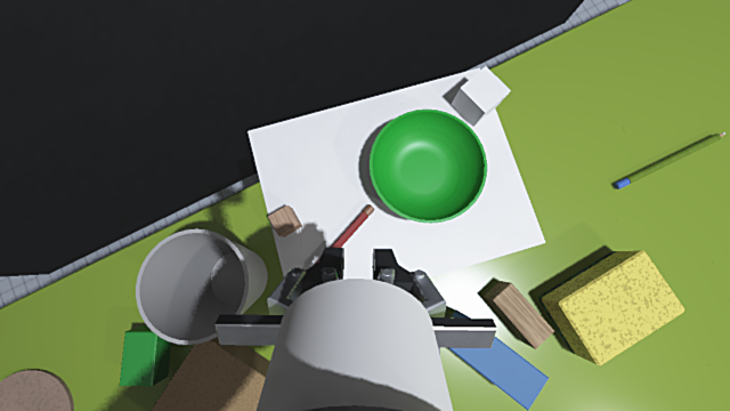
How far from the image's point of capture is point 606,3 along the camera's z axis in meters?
1.202

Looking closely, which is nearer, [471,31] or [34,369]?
[34,369]

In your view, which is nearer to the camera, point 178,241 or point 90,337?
point 178,241

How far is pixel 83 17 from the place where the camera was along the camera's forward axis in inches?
15.65

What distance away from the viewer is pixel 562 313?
0.307 meters

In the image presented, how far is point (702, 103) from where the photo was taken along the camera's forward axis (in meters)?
0.378

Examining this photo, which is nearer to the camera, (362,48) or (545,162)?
(545,162)

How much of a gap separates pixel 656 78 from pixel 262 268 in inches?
19.57

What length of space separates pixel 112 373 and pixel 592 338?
47.0cm

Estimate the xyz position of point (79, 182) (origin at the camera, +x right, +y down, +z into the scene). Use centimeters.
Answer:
(-60.4, -4.9, 68.7)

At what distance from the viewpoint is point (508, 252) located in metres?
0.350

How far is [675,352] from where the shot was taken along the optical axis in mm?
335

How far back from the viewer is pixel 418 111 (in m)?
0.338

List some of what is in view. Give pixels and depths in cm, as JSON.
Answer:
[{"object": "cup", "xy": [196, 284], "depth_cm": 31.8}, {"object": "block", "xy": [285, 220], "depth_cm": 33.2}, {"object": "cube", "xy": [479, 96], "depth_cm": 33.8}, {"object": "bowl", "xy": [428, 166], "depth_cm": 36.1}, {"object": "pencil", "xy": [353, 227], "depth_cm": 34.5}]

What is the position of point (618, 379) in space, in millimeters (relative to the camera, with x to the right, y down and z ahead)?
(259, 177, 331)

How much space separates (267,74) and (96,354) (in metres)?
0.536

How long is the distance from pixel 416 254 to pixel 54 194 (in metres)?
0.790

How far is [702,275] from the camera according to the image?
34.7cm
